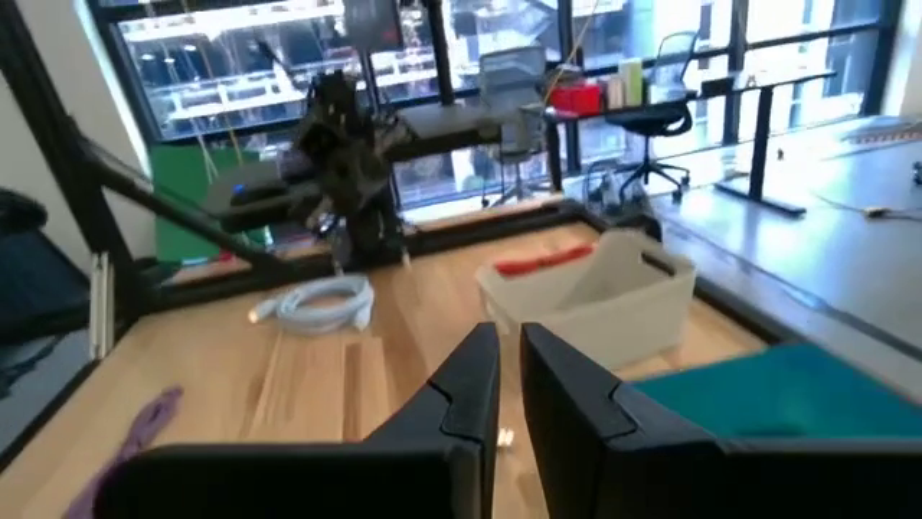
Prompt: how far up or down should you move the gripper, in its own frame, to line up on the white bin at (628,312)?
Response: 12.9 cm down

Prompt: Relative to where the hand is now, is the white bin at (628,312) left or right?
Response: right

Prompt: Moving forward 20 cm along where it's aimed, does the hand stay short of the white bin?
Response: yep

